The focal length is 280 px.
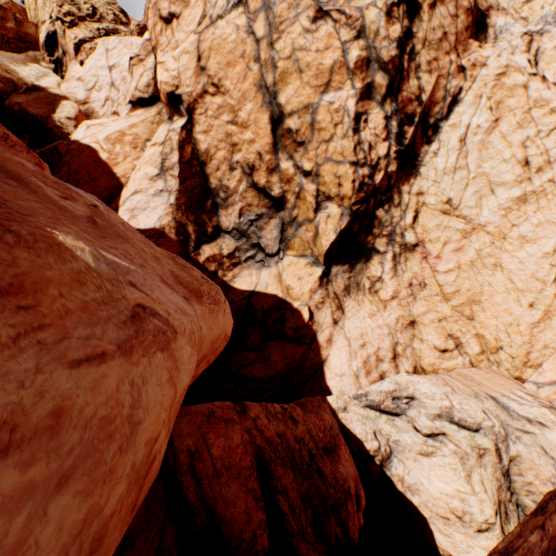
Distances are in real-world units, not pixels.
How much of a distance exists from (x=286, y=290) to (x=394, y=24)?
14283 mm

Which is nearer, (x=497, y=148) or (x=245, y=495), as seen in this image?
(x=245, y=495)

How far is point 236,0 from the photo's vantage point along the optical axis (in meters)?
14.7

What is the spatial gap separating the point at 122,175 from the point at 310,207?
41.3 ft

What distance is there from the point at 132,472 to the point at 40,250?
7.02ft

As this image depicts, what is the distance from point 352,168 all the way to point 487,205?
8556 mm

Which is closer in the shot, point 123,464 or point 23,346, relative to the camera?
point 23,346

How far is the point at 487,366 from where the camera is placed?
1493 cm

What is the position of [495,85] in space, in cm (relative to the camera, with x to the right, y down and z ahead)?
(1208, -1069, 1544)

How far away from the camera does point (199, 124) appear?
1673 centimetres

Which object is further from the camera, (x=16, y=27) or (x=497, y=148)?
(x=16, y=27)

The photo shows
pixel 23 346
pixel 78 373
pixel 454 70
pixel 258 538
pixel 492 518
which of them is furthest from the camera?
pixel 454 70

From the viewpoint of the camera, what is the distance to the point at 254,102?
50.4 feet

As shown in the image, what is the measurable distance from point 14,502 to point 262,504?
7.60m

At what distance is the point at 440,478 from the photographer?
10633 mm

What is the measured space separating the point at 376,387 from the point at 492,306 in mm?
8549

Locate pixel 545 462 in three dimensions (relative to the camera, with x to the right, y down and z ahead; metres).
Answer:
(9.49, 6.56, 9.88)

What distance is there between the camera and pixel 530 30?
55.8 ft

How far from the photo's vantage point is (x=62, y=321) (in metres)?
2.27

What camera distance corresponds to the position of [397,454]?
1177 cm

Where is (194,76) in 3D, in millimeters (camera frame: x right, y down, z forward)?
(-4849, -11632, 16078)

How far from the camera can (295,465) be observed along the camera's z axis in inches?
345

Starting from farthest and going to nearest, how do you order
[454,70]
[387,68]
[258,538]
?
[454,70]
[387,68]
[258,538]
